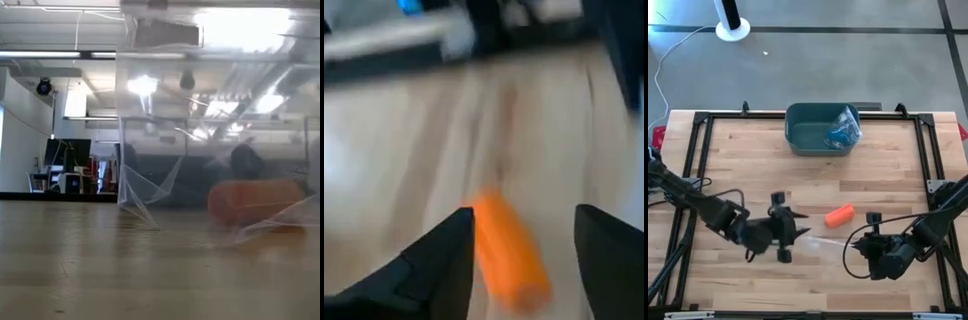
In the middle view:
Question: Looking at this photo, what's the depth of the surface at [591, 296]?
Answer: roughly 9.2 cm

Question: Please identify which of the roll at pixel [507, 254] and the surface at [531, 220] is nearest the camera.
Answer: the roll at pixel [507, 254]

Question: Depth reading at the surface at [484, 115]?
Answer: roughly 51.6 cm

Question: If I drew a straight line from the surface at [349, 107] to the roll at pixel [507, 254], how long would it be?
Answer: roughly 42.0 cm

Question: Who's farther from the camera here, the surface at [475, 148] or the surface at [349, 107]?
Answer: the surface at [349, 107]

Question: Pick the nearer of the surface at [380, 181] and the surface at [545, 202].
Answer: the surface at [545, 202]

